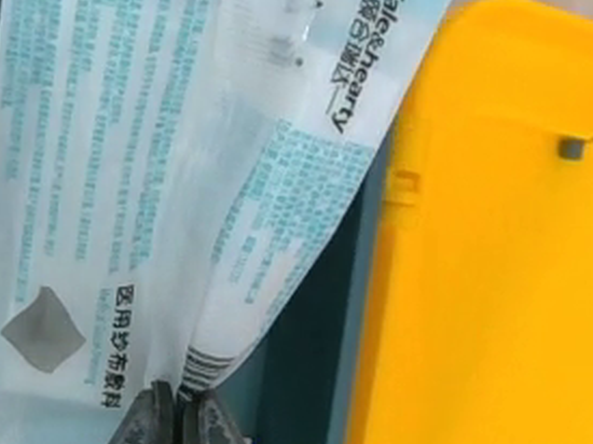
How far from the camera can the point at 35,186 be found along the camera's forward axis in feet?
0.432

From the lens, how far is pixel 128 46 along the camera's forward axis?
125mm

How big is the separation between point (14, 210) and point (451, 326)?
13.3 centimetres

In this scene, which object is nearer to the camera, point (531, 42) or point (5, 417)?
point (5, 417)

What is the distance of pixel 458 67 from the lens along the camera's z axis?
0.203m

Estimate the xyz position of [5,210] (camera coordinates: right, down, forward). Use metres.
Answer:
(-0.043, -0.002, 0.133)

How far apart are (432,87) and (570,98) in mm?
43

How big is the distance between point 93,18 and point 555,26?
0.118m

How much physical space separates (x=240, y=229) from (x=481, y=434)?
0.141 meters

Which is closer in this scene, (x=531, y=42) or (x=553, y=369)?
(x=531, y=42)

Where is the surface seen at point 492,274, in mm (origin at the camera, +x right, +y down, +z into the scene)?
(48, 14, 238)

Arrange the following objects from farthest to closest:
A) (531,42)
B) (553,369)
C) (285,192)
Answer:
(553,369), (531,42), (285,192)

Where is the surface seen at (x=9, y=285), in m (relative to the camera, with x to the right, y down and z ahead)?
(-0.043, 0.010, 0.137)

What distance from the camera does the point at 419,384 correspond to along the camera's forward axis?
9.18 inches

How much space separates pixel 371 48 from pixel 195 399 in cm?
5.4

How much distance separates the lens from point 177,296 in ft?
0.444

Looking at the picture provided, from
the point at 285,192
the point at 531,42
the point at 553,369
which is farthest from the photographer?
the point at 553,369

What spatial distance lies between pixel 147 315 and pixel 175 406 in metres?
0.016

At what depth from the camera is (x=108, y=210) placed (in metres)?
0.133

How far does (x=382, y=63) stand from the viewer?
0.127m

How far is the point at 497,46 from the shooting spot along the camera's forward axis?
8.05 inches

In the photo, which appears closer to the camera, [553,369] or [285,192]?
[285,192]

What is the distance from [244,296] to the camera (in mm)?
134
